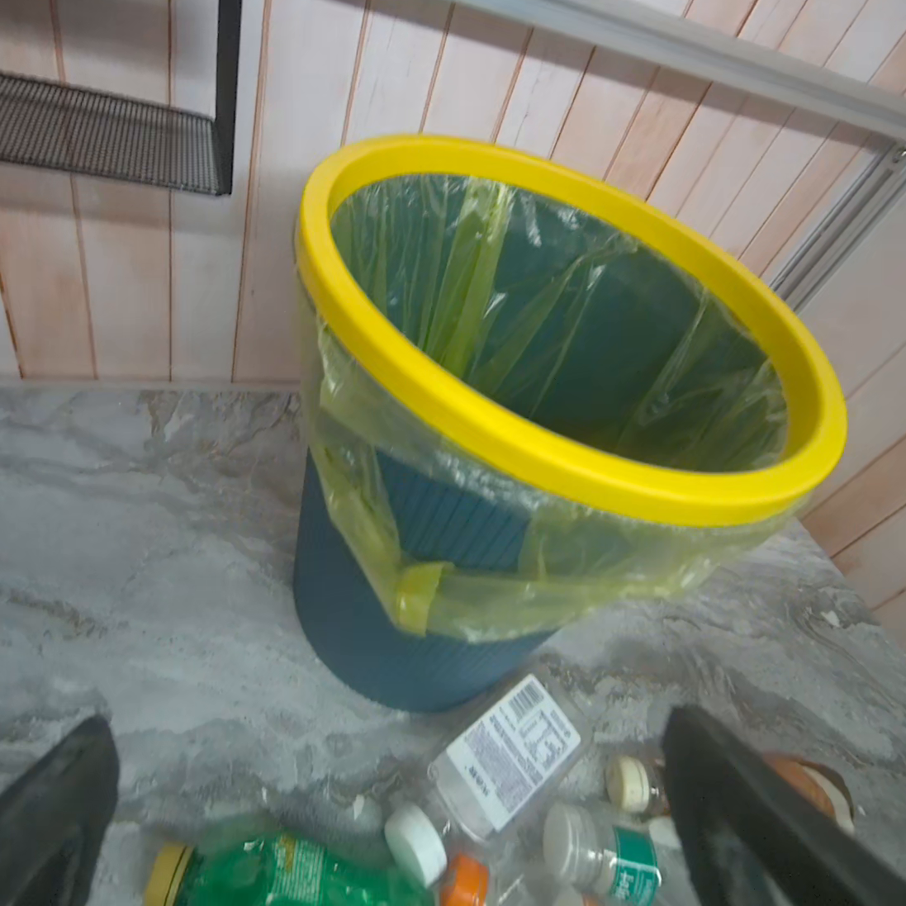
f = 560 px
If the left and right halves of the photo were swapped, would the green bottle near (271, 870) end up in the right half?
=> yes
From the camera's view, if the gripper moved a little rightward, would the space between it and the green bottle near (271, 870) get smaller or larger?
=> larger
